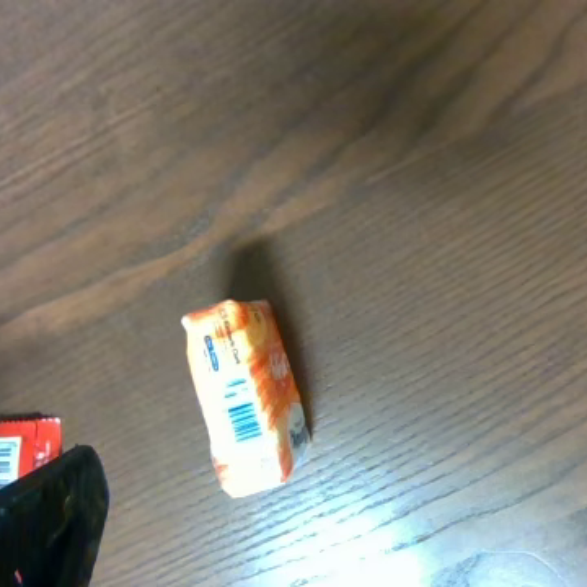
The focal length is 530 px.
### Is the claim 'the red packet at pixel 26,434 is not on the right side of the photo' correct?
Yes.

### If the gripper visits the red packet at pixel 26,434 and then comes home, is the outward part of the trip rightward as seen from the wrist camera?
No.

